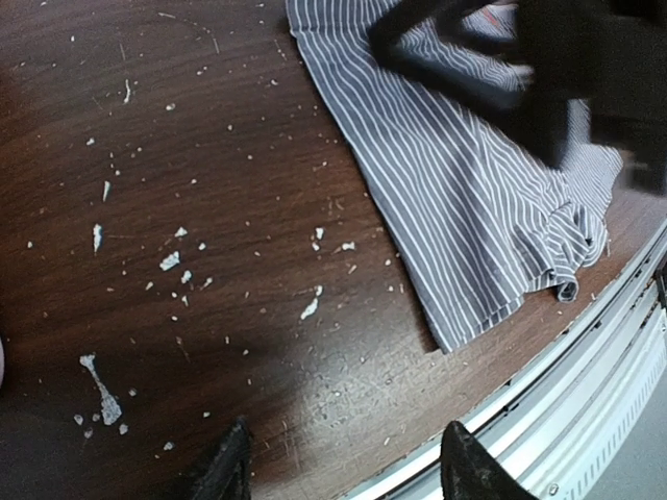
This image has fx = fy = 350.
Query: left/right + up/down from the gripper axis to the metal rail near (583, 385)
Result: 193 millimeters to the right and 103 millimeters down
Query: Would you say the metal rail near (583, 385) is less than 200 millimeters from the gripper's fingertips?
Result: no
